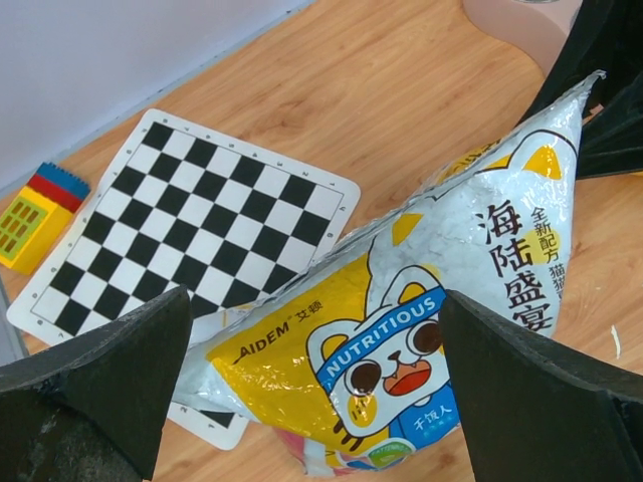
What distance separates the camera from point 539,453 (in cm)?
8.4

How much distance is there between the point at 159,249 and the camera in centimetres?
54.3

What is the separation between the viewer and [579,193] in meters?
0.49

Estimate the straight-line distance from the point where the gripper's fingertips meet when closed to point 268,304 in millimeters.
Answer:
85

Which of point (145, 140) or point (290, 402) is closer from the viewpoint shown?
point (290, 402)

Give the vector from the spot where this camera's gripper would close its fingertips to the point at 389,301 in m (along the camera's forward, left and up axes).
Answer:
(0.118, -0.044, -0.018)

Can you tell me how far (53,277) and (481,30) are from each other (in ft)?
2.15

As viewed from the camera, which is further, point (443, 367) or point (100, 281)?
point (100, 281)

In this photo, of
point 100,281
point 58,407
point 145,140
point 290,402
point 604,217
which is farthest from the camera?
point 145,140

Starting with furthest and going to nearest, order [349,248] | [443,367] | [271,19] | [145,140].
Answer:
[271,19], [145,140], [443,367], [349,248]

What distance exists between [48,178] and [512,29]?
63.8 cm

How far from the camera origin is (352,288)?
0.830 feet

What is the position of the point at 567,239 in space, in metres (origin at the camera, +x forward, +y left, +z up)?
(0.267, -0.151, 0.001)

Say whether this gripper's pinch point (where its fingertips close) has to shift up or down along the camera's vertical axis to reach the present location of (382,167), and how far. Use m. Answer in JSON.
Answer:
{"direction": "up", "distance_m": 0.110}

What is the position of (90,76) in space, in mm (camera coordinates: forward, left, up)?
(569, 305, 217)

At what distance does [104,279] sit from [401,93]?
1.471 ft

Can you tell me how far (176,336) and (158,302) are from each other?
0.01 metres

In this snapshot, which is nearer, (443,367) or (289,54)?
(443,367)

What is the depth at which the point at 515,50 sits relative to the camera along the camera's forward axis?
1.877 ft

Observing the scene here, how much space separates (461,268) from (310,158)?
0.33 metres

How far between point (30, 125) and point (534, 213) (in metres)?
0.62

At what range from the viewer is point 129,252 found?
0.55 m

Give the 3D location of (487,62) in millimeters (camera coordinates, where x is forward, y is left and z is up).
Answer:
(571, -218, 234)

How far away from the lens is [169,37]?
1.929ft

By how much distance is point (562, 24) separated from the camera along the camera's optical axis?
52.1 centimetres

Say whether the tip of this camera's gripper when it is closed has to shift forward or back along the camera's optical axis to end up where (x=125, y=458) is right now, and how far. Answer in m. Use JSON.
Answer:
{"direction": "back", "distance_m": 0.051}

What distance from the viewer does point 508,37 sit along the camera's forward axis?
576mm
